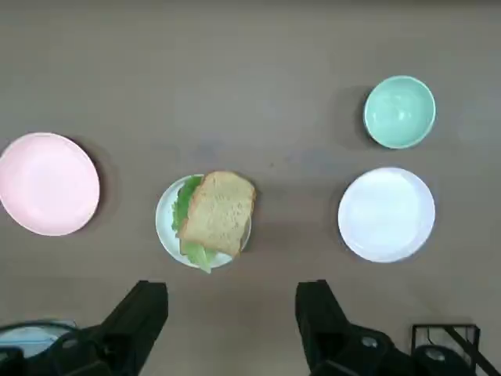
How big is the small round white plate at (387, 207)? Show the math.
Physical size ≈ 18.3 cm
Opposite edges: (338, 215), (434, 215)
Size in the image = 434 − 338 = 96 px
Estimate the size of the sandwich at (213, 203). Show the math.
Physical size ≈ 18.6 cm
Opposite edges: (196, 264), (223, 170)
Size in the image = √((223 − 196)² + (264 − 170)²) = 98 px
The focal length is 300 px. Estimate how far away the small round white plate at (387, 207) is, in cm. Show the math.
Distance = focal length × physical size ÷ size in the image = 300 × 18.3 ÷ 96 = 57.2 cm
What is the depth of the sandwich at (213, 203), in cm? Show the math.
Distance = focal length × physical size ÷ size in the image = 300 × 18.6 ÷ 98 = 56.9 cm
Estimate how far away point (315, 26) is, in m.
0.54
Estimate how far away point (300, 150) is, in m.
0.58
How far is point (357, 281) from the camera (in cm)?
61.3
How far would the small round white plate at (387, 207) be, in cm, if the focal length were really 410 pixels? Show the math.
Distance = focal length × physical size ÷ size in the image = 410 × 18.3 ÷ 96 = 78.2 cm
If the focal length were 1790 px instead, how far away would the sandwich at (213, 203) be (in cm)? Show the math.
Distance = focal length × physical size ÷ size in the image = 1790 × 18.6 ÷ 98 = 339.7 cm
